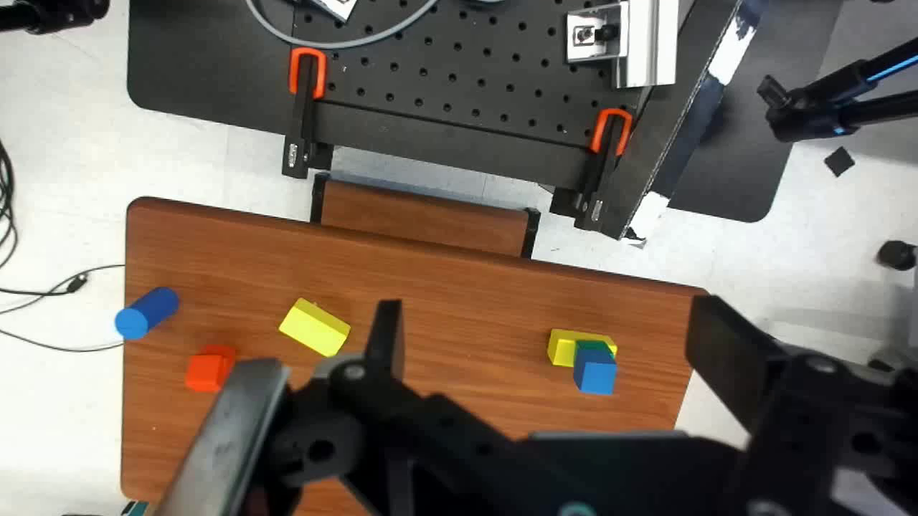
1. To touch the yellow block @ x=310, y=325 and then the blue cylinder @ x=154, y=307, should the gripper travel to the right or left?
Left
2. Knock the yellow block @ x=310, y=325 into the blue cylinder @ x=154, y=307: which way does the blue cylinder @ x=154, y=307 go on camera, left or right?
Left
